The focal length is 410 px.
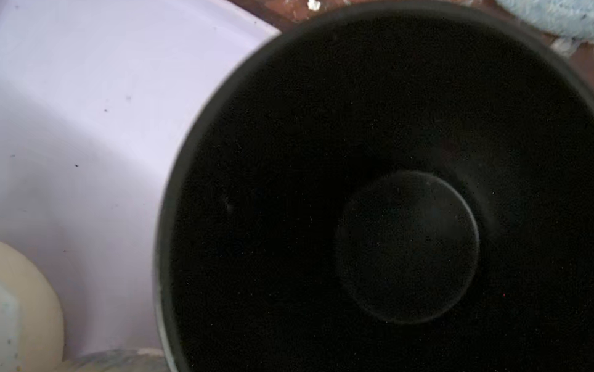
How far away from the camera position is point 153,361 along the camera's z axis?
143 millimetres

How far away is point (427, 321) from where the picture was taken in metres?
0.155

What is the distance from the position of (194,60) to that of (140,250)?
0.081m

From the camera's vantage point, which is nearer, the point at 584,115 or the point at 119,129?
the point at 584,115

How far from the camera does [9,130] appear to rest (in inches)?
8.68

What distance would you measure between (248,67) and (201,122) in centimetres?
1.2

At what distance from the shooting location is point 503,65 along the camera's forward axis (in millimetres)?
75

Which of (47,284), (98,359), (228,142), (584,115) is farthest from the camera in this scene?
(47,284)

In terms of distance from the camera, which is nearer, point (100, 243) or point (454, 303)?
point (454, 303)

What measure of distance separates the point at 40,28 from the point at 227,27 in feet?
0.280

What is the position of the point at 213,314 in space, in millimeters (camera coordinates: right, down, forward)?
(-17, 26, 90)

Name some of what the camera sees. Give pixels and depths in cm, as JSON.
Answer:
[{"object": "black cup", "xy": [405, 247], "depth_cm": 16.0}]

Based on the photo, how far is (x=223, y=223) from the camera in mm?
94

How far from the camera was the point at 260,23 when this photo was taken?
18.0cm

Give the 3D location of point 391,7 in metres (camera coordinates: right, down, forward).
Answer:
(0.017, -0.028, 0.074)

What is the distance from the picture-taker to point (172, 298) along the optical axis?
0.080 meters

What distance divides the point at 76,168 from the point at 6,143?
34 millimetres

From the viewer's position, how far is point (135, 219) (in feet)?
0.660
